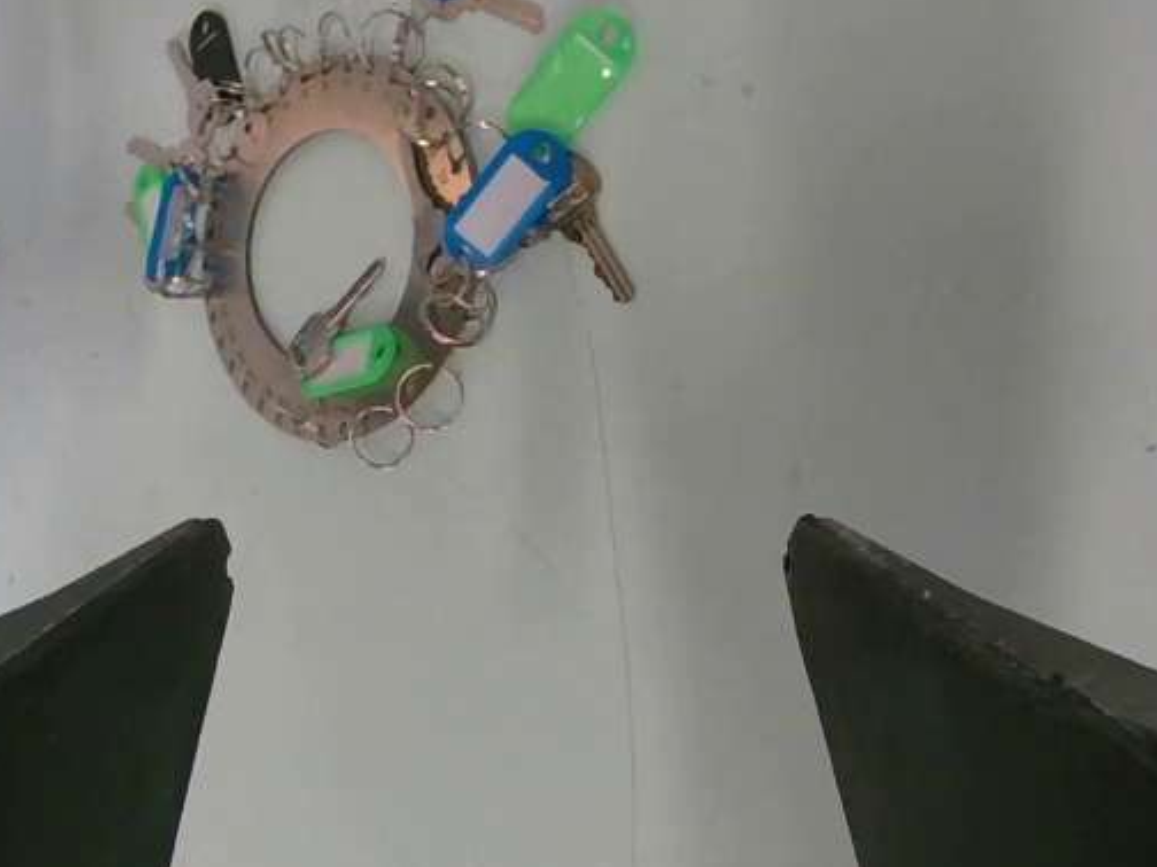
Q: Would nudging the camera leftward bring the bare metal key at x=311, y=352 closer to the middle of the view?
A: yes
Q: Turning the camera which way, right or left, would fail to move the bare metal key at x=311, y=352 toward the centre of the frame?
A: right
